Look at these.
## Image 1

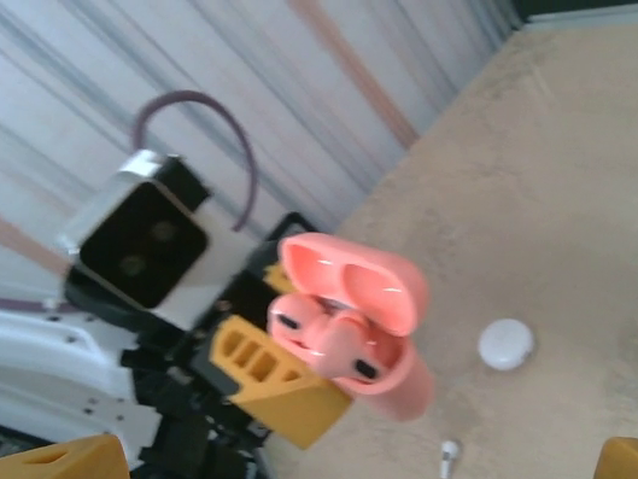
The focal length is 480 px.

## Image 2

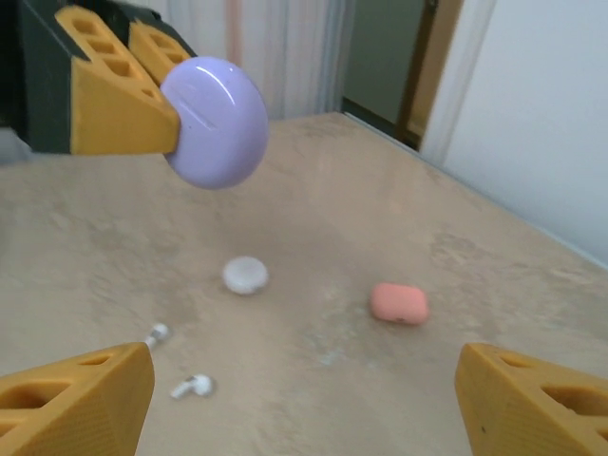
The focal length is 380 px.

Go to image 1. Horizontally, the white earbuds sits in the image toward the right.
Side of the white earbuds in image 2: left.
